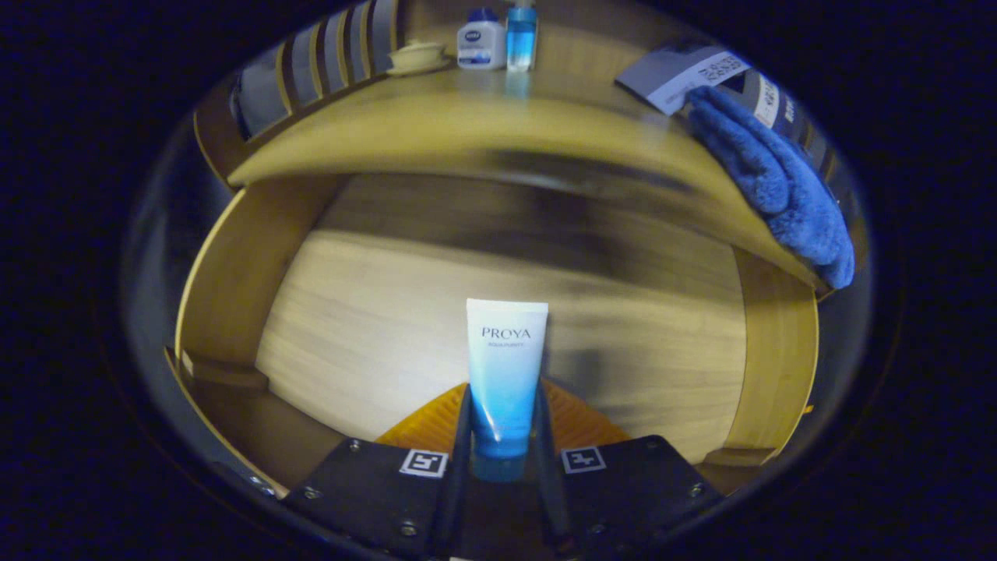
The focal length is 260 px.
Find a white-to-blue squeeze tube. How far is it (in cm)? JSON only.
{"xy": [505, 367], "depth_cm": 12.3}
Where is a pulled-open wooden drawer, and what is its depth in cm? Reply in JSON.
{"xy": [374, 312], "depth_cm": 17.7}
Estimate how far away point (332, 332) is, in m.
0.170
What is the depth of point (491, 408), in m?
0.119
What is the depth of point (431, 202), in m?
0.215
